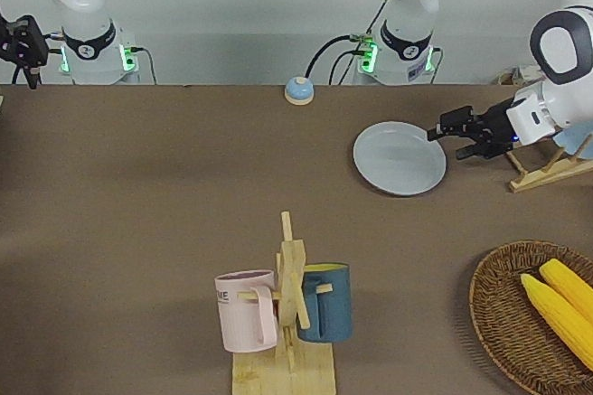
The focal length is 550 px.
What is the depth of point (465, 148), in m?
1.09
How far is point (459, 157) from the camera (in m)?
1.09
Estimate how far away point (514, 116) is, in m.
0.88
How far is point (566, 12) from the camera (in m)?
0.84
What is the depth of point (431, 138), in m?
1.04
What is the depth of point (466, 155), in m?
1.08
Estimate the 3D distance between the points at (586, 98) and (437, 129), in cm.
25.1
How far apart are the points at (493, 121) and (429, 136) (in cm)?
11.8
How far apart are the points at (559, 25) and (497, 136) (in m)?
0.20
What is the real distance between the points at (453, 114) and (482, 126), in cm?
5.5
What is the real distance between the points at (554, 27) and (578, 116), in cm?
14.5
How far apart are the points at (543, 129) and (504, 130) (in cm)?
6.7
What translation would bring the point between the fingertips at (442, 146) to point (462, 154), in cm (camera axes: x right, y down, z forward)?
4.3, 1.3, 1.1
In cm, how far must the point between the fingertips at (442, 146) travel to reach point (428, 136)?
5.5
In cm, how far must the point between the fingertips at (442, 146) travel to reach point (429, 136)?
5.6
